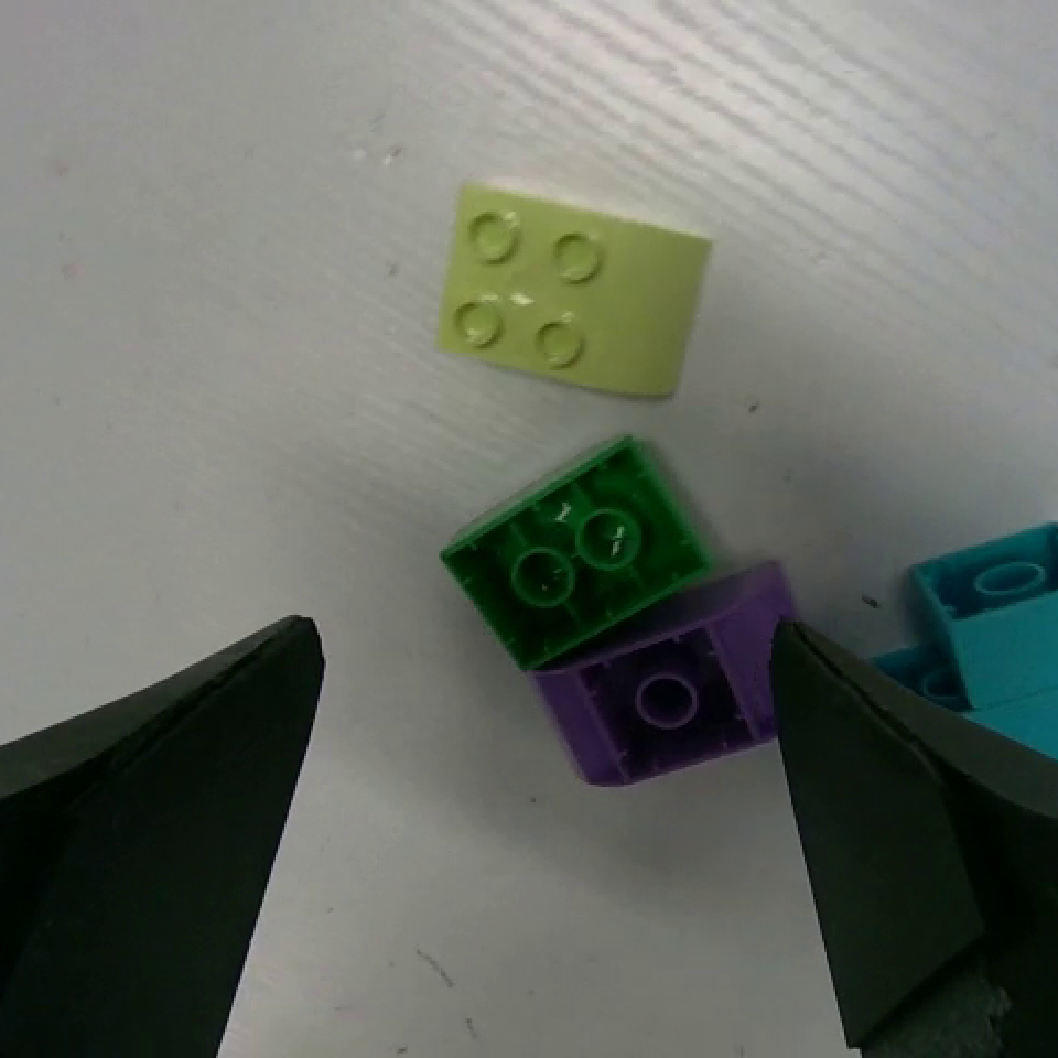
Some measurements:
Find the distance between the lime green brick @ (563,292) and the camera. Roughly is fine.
16 centimeters.
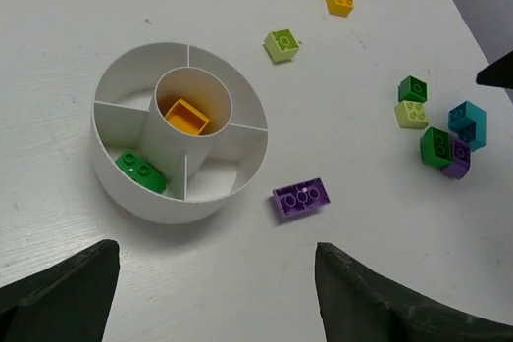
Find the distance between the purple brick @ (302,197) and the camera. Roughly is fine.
43 centimeters.
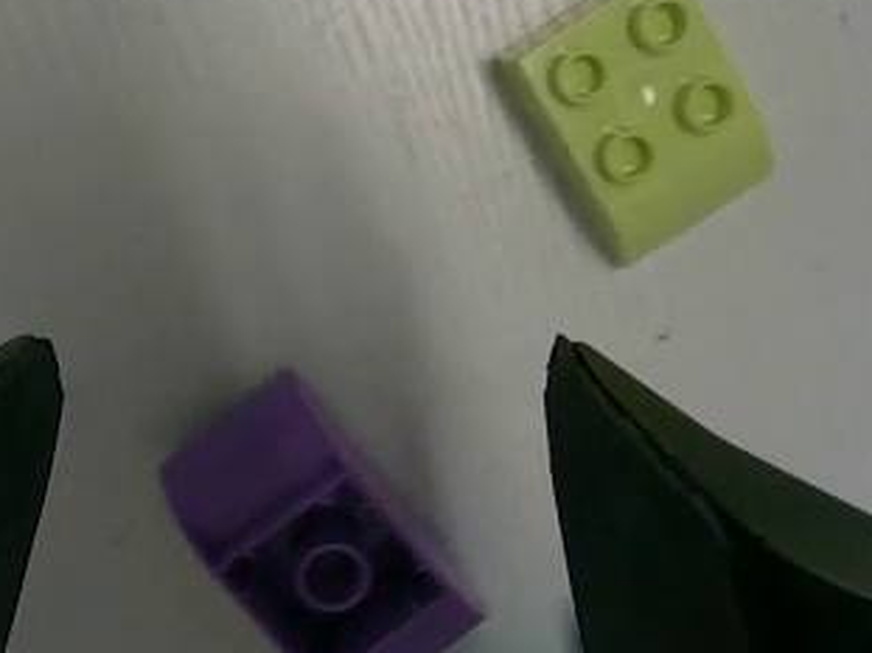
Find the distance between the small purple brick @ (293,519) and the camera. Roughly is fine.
20 centimeters.
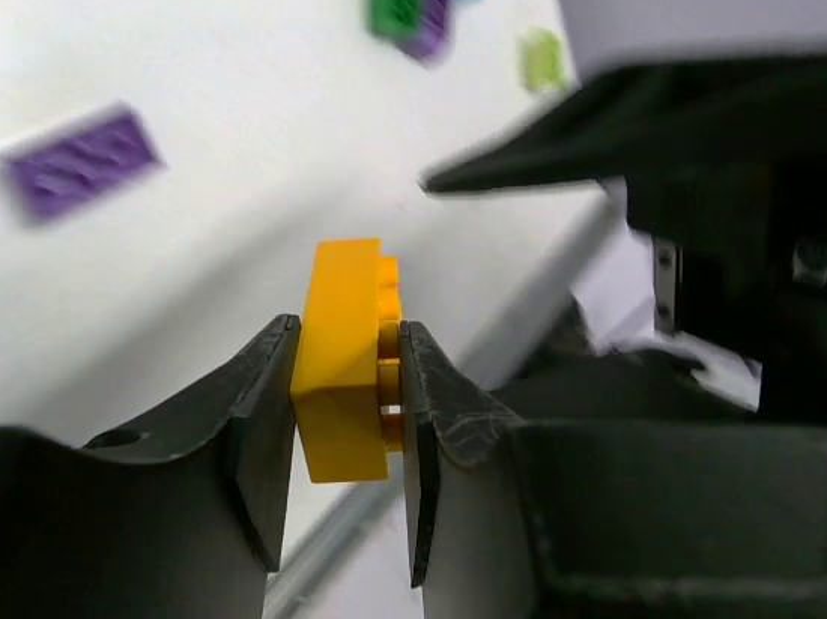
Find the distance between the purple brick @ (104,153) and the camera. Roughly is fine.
27 centimeters.
